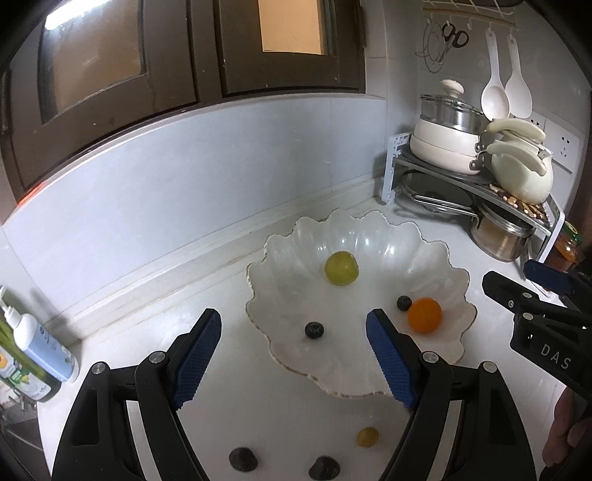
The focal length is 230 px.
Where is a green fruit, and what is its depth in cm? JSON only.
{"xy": [342, 271], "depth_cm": 29.7}
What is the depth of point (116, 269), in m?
0.271
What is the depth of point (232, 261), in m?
0.382
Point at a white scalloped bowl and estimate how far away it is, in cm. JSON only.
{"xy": [292, 293], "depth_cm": 30.6}
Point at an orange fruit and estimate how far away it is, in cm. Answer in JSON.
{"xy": [424, 314], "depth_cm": 23.1}
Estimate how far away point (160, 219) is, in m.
0.284
